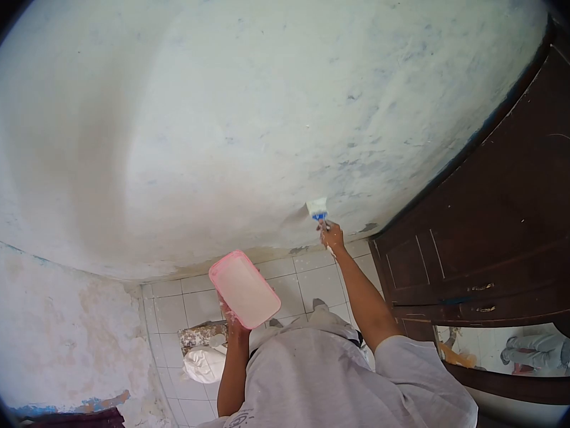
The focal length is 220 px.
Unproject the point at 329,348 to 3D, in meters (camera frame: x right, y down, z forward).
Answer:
(0.098, 0.294, 0.411)

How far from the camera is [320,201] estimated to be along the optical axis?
0.733 m

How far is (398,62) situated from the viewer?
270mm

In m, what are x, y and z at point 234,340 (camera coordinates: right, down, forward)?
(-0.130, 0.321, 0.483)

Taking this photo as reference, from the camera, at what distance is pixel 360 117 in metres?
0.399

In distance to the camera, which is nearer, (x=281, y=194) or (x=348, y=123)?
(x=348, y=123)

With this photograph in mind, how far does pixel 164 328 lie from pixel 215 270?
1411 mm

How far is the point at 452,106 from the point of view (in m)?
0.385

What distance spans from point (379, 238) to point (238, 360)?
1274 millimetres

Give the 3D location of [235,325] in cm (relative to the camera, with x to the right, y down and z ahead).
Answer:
(-12.7, 28.1, 49.8)

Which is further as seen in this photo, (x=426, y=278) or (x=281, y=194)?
(x=426, y=278)

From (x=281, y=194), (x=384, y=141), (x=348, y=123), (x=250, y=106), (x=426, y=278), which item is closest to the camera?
(x=250, y=106)

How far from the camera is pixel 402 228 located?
3.663 ft

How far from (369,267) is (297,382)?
4.631 ft

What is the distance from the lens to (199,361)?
2.753 ft

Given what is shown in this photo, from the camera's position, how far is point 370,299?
0.447 m

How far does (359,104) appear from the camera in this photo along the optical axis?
14.20 inches

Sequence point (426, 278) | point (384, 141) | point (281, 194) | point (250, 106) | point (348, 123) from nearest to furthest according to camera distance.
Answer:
point (250, 106), point (348, 123), point (384, 141), point (281, 194), point (426, 278)

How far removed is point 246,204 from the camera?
2.156 ft

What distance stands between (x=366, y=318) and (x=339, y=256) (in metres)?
0.204

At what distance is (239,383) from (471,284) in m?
0.890

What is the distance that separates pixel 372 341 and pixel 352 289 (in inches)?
6.43
